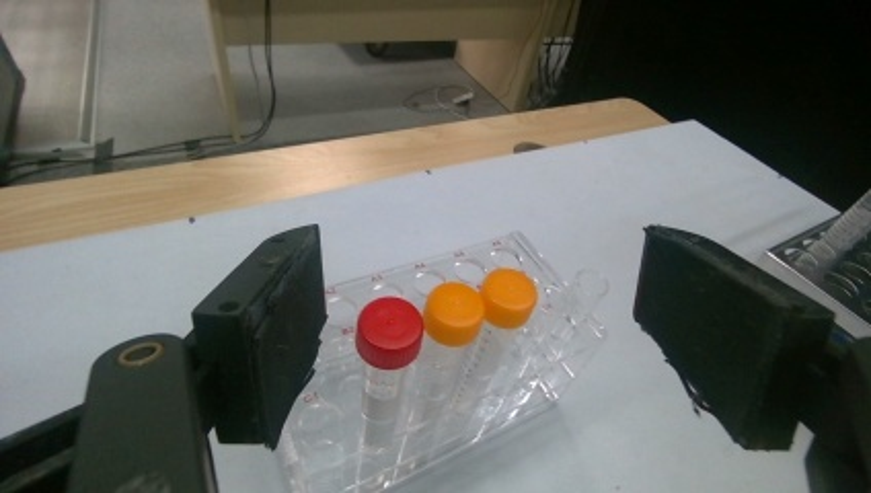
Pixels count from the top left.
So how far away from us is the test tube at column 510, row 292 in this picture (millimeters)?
161 millimeters.

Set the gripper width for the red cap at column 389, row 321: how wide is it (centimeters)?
2.0 centimeters, roughly.

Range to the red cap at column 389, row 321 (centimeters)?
13.6 centimeters.

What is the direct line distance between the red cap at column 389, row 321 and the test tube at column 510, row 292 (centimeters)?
Somewhere around 4.8 centimeters.

